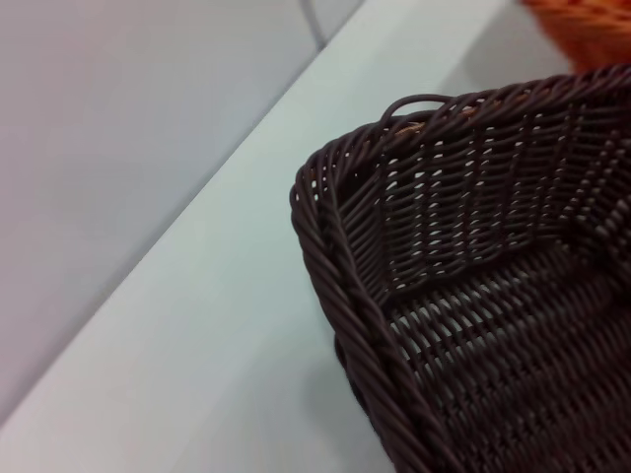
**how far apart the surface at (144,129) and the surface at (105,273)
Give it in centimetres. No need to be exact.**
13 centimetres or so.

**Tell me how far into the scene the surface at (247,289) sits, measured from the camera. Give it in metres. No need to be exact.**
Maybe 0.45 metres.

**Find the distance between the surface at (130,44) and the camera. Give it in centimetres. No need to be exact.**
41 centimetres.

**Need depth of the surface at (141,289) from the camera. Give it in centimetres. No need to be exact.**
The surface at (141,289) sits about 49 centimetres away.

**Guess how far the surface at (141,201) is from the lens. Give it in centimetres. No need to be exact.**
About 49 centimetres.

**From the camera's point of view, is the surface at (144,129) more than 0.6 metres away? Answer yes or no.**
no

